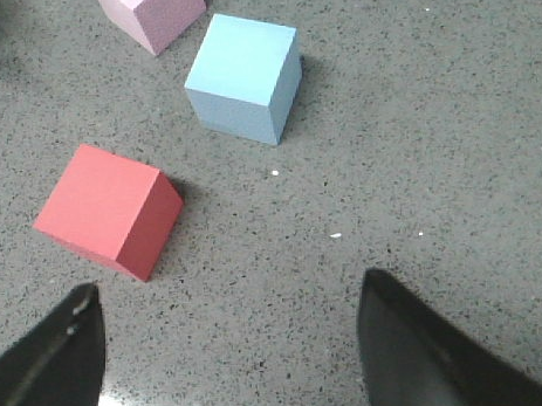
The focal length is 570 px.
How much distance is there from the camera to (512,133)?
40.0 cm

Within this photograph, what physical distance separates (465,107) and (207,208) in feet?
0.632

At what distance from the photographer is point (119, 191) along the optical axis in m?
0.349

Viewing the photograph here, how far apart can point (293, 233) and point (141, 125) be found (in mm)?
146

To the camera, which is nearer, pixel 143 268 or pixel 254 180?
pixel 143 268

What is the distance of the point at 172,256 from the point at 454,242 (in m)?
0.184

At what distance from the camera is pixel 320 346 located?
0.365m

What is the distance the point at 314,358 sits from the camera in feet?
1.192

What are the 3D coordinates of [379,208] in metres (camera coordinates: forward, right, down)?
(0.391, 0.072, 0.004)

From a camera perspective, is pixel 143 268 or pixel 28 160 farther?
pixel 28 160

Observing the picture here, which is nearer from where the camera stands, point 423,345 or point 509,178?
point 423,345

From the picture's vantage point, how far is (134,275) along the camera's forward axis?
368mm

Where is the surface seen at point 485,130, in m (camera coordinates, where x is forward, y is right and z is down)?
(0.403, 0.144, -0.050)

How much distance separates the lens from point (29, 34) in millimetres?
478

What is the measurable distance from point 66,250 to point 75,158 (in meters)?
0.079

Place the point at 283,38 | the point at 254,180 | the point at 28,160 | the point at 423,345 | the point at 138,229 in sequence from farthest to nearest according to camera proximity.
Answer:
1. the point at 28,160
2. the point at 254,180
3. the point at 283,38
4. the point at 138,229
5. the point at 423,345

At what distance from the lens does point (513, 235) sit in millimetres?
377

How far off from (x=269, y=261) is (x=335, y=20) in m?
0.198

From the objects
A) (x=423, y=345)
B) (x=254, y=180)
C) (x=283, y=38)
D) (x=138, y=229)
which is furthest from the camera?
(x=254, y=180)

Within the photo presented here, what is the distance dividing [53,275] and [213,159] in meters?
0.139

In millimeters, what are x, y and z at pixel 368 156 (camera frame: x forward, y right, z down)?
(405, 67, -33)

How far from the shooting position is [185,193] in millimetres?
410

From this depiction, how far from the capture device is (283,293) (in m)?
0.379
